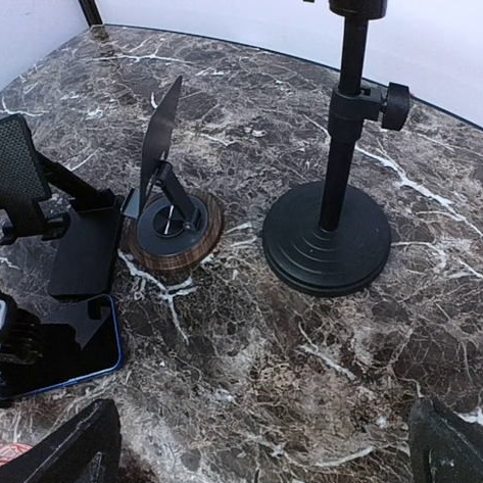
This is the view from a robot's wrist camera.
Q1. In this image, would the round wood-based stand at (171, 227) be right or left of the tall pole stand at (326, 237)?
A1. left

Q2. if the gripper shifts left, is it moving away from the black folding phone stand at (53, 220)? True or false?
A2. false

